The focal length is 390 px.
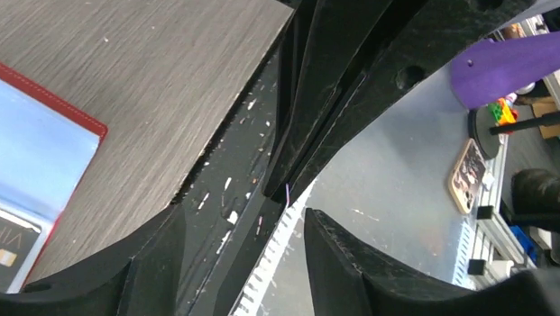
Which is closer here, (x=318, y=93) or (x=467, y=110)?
(x=318, y=93)

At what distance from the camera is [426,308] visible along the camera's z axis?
0.046m

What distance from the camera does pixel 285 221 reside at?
424mm

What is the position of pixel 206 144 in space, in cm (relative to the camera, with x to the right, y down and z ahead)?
(-7.2, -1.3, 37.7)

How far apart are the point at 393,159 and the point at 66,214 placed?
452mm

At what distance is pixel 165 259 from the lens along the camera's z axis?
104mm

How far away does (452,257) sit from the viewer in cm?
65.9

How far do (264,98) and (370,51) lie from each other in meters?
0.311

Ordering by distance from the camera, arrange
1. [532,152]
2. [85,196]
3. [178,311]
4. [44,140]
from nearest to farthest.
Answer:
[44,140] < [85,196] < [178,311] < [532,152]

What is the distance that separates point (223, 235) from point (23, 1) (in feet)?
0.837

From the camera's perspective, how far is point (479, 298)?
0.041 meters

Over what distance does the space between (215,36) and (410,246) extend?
0.404 m

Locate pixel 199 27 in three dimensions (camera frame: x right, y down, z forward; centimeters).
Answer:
(-8.2, -13.3, 39.3)

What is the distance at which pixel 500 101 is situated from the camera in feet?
2.833

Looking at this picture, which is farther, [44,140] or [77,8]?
[77,8]

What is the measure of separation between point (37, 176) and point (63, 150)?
0.026 metres

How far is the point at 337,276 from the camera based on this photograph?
0.281ft

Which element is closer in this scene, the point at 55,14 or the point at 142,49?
the point at 55,14

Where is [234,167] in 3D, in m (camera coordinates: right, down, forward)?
(-0.047, 0.010, 0.391)

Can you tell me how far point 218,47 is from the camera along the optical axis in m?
0.405

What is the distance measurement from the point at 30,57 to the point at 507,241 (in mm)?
817

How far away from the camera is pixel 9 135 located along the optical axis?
0.253 meters

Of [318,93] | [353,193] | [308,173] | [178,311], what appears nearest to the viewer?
[318,93]
